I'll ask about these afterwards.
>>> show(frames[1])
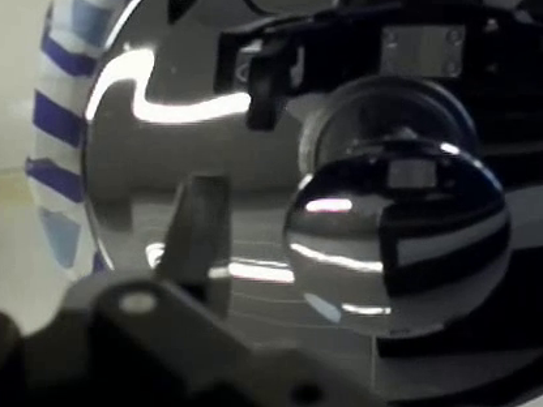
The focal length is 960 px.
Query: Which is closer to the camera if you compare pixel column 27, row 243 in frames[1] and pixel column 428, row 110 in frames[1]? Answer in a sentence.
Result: Of pixel column 27, row 243 in frames[1] and pixel column 428, row 110 in frames[1], the lower depth value goes to pixel column 428, row 110 in frames[1].
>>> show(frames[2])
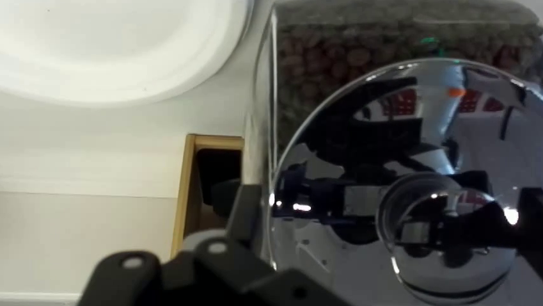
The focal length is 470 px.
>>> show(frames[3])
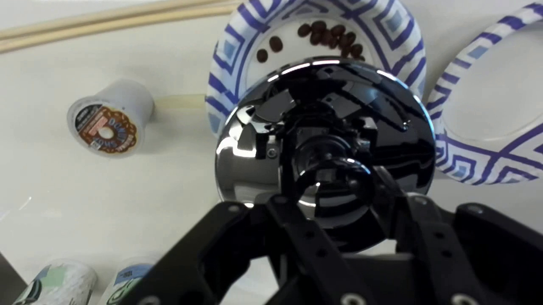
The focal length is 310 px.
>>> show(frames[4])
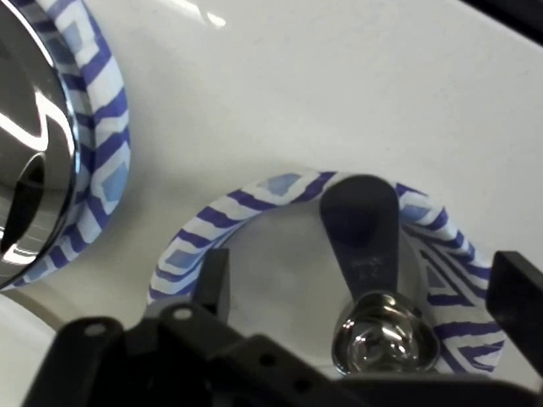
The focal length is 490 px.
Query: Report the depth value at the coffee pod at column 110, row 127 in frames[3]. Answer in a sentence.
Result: The camera is separated from the coffee pod at column 110, row 127 in frames[3] by 20.9 cm.
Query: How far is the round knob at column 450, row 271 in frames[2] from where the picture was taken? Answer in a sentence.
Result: As far as I can tell, the round knob at column 450, row 271 in frames[2] is 17.5 cm from the camera.
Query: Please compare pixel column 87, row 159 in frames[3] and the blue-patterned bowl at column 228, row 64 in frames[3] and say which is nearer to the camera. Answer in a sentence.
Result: Of pixel column 87, row 159 in frames[3] and the blue-patterned bowl at column 228, row 64 in frames[3], the camera is closer to the blue-patterned bowl at column 228, row 64 in frames[3].
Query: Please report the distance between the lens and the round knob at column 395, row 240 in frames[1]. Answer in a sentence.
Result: The round knob at column 395, row 240 in frames[1] is at a depth of 18.0 cm.
